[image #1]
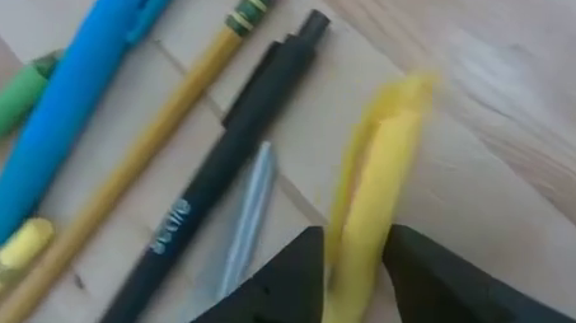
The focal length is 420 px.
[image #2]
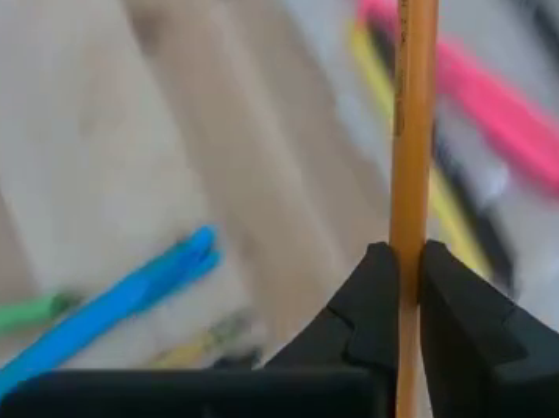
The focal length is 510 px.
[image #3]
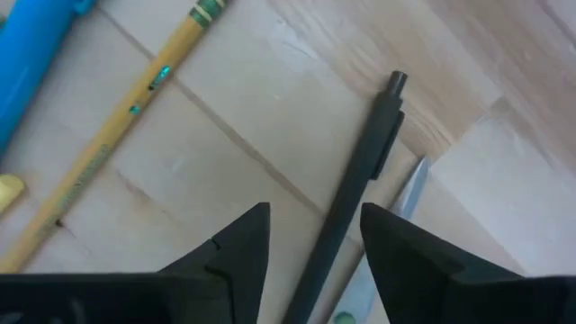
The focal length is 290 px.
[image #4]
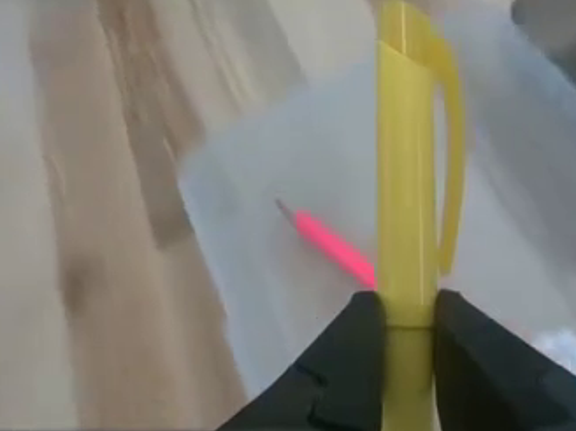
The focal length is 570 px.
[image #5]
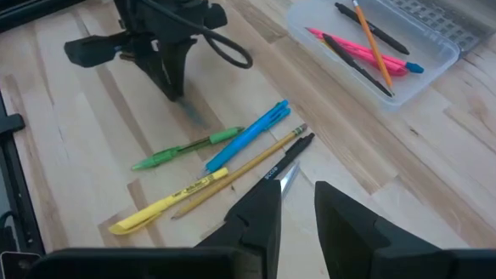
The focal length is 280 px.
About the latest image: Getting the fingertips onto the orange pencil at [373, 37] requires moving five inches right, two inches up and thirteen inches forward.
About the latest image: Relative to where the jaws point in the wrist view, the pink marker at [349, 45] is two inches up.
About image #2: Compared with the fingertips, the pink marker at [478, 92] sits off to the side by two inches right.
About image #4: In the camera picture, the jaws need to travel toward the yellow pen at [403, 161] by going up.
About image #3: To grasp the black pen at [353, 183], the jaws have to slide right.
